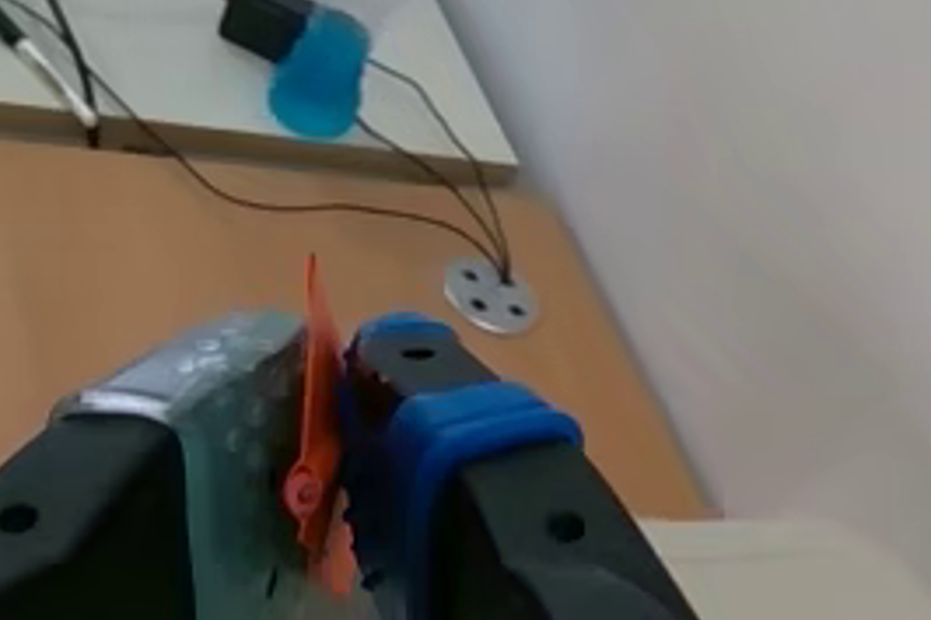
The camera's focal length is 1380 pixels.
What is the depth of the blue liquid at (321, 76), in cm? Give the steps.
Actual size ≈ 9.2 cm
Opposite edges: (302, 135), (342, 16)
Size in the image = √((342 - 302)² + (135 - 16)²) = 126 px
Distance from the camera = focal length × actual size / size in the image = 1380 × 9.2 / 126 = 100.8 cm
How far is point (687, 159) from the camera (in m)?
0.956
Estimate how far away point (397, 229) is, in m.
0.984
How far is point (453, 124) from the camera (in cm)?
109.1
